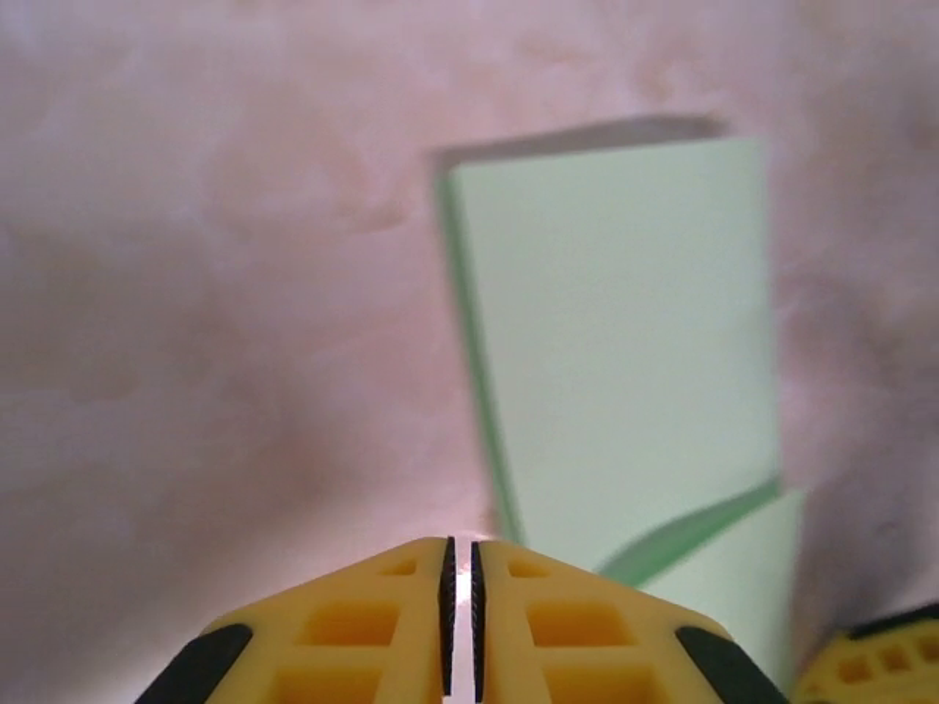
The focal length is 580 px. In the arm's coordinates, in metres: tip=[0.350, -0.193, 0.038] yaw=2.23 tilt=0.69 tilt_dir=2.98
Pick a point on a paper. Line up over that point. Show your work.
Paper: pixel (616, 338)
Going straight down, the gripper lands at: (396, 526)
Gap right in the picture: about 0.058 m
Gap up in the picture: about 0.039 m
Picture right, in the arm's axes = (cos(yaw), sin(yaw)) = (cos(2.23), sin(2.23)) = (-0.612, 0.790)
Picture up, in the arm's axes = (-sin(yaw), cos(yaw)) = (-0.790, -0.612)
Move = gap right * picture right + gap up * picture up = 0.058 * (-0.612, 0.790) + 0.039 * (-0.790, -0.612) = (-0.066, 0.022) m
Goal = tip + move = (0.350, -0.193) + (-0.066, 0.022) = (0.284, -0.171) m
Distance to move = sqrt((-0.066)^2 + 0.022^2) = 0.070 m
Lined up to begin with (within 0.02 m)? 0.070 >= 0.02, so no
